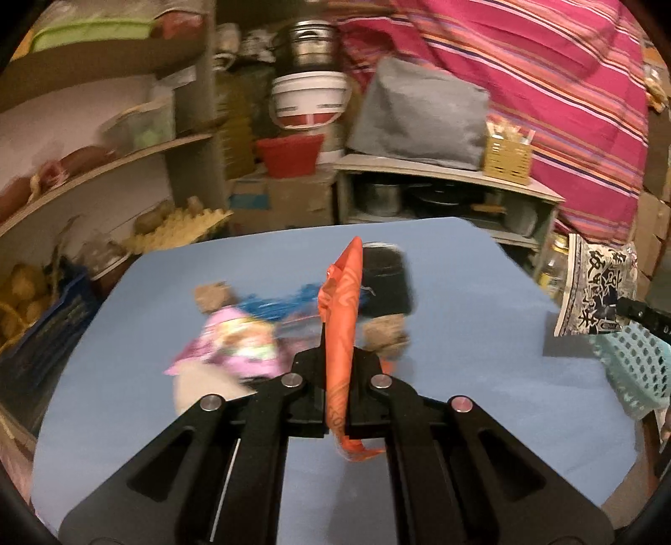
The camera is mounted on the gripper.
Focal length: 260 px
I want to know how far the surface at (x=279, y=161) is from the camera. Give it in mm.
737 millimeters
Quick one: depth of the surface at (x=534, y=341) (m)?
0.232 meters
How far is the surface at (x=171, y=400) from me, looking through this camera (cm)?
19.5 centimeters
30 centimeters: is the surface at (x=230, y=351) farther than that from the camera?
no
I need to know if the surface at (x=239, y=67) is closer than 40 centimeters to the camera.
no
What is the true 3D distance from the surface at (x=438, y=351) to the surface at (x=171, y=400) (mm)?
278 millimeters
